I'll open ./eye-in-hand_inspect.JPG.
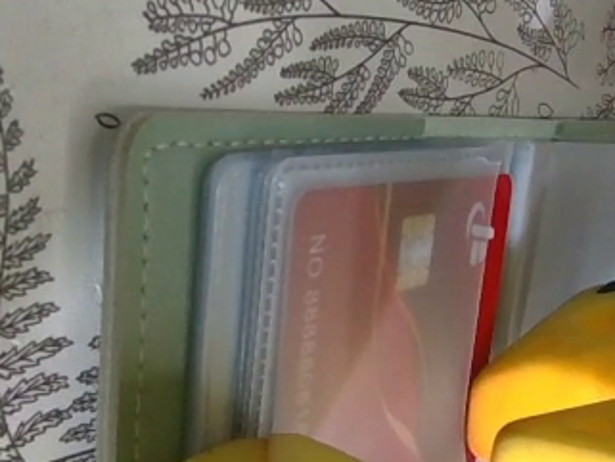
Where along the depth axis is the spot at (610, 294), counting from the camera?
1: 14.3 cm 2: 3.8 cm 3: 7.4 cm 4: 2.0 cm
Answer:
1
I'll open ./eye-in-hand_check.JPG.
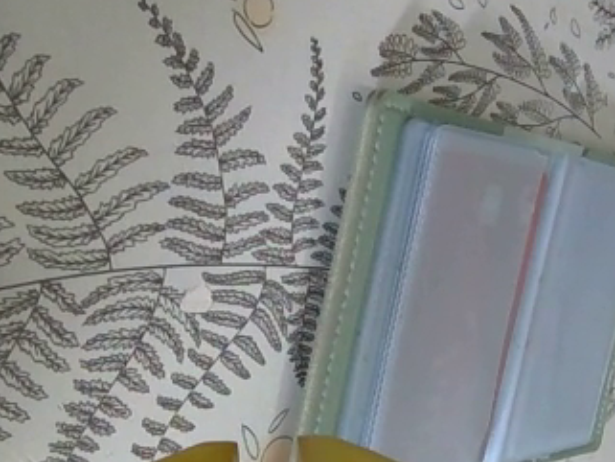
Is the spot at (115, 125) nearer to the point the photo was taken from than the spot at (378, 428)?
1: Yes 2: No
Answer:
1
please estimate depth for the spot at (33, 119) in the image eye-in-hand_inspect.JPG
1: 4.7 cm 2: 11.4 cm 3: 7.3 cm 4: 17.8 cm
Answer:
3
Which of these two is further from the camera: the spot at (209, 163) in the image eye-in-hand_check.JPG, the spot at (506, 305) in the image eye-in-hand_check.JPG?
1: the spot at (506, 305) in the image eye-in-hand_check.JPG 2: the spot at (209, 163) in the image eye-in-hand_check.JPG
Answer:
1
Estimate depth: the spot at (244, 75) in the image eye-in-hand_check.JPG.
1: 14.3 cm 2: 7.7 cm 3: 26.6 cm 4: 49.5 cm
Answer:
1
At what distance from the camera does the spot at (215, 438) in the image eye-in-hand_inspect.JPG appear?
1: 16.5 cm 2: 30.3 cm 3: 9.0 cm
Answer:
3
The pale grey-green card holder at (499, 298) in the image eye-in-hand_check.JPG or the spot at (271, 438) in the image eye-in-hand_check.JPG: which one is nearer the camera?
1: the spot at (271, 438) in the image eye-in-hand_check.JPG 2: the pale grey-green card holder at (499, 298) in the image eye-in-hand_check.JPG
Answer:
1
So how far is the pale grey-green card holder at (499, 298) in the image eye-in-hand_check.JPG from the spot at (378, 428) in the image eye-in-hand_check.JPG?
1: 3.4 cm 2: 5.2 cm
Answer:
2
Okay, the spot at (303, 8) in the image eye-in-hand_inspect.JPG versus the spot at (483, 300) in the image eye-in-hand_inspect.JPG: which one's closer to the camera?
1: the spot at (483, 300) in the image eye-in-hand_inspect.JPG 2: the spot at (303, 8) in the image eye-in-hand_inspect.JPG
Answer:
2
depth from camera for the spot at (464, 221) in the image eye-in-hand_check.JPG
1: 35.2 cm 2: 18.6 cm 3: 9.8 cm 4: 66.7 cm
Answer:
2
